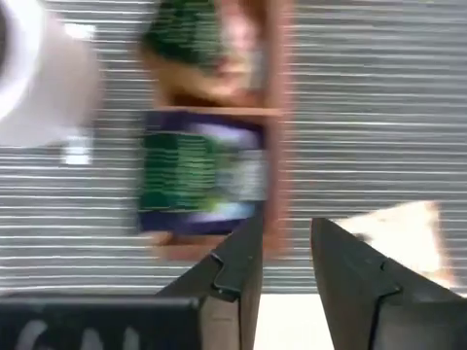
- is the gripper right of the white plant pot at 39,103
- yes
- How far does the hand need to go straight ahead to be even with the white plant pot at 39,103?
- Approximately 8 cm.
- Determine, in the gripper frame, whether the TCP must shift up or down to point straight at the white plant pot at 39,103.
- Up.
